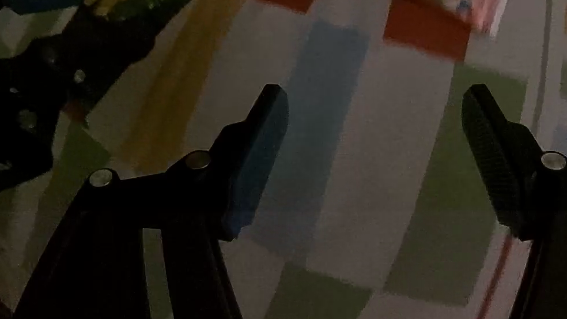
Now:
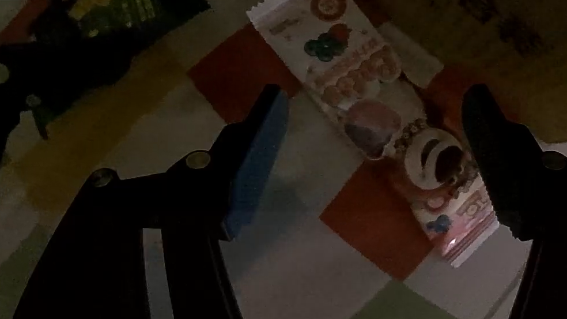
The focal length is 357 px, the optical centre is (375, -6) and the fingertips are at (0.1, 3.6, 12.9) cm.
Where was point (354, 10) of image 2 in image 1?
out of view
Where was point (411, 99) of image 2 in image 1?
out of view
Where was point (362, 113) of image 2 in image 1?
out of view
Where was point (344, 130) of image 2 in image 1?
out of view
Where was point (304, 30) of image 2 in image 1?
out of view
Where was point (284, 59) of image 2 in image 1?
out of view
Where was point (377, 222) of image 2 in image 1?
[425, 31]
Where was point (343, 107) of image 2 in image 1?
out of view
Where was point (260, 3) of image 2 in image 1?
out of view
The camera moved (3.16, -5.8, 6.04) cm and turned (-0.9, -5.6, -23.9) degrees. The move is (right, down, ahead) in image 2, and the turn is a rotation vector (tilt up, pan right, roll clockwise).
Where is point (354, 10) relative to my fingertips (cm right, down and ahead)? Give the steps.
Match in image 1: out of view, so can't triangulate
Depth by eye: about 14.1 cm
Right of the camera = (x - centre x) * depth / focal length = (354 - 375) * 14.1 / 357 = -0.8 cm
Down from the camera = (y - centre y) * depth / focal length = (10 - (-6)) * 14.1 / 357 = 0.6 cm
From the fingertips = (right, down, depth) - fingertips = (-0.8, 0.6, 14.1) - (0.1, 3.6, 12.9) = (-0.9, -3.0, 1.2) cm
Would the fingertips close on that exact spot? no
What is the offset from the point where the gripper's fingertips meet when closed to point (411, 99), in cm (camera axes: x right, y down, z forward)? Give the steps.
Match in image 1: out of view, so can't triangulate
Depth by eye: about 12.5 cm
Right of the camera = (x - centre x) * depth / focal length = (411 - 375) * 12.5 / 357 = 1.3 cm
Down from the camera = (y - centre y) * depth / focal length = (99 - (-6)) * 12.5 / 357 = 3.7 cm
From the fingertips = (right, down, depth) - fingertips = (1.3, 3.7, 12.5) - (0.1, 3.6, 12.9) = (1.2, 0.1, -0.4) cm
Would the fingertips close on that exact spot? yes
